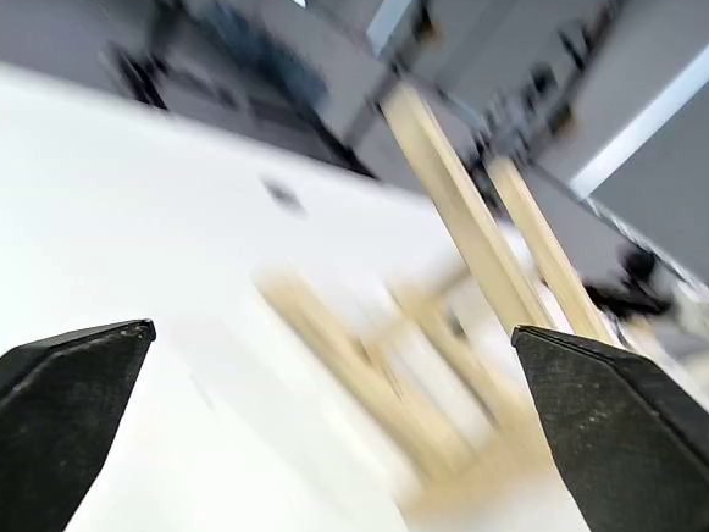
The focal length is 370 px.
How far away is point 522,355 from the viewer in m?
0.095

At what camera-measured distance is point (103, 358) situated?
0.243 feet

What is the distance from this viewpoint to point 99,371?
0.073 metres

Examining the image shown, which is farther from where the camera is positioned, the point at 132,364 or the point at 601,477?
the point at 132,364

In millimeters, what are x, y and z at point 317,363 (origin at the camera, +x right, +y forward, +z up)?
(-30, 297, -80)

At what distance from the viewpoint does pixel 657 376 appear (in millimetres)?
63

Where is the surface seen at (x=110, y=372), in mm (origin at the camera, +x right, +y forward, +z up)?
(-52, 76, -23)

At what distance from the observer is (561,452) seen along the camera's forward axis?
2.98 inches

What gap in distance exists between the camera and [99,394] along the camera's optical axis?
2.85 inches

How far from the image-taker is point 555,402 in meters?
0.080

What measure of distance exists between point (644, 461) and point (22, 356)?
0.104 metres

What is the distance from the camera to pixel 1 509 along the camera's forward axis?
4.9 cm

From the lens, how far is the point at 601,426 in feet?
0.215

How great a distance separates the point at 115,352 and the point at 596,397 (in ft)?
0.319

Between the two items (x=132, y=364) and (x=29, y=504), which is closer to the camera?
(x=29, y=504)

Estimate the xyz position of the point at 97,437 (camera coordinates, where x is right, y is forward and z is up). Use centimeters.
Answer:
(-5.3, 7.2, -3.5)

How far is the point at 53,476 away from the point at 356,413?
239 millimetres

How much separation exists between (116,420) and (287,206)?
453 mm

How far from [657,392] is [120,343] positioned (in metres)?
0.103
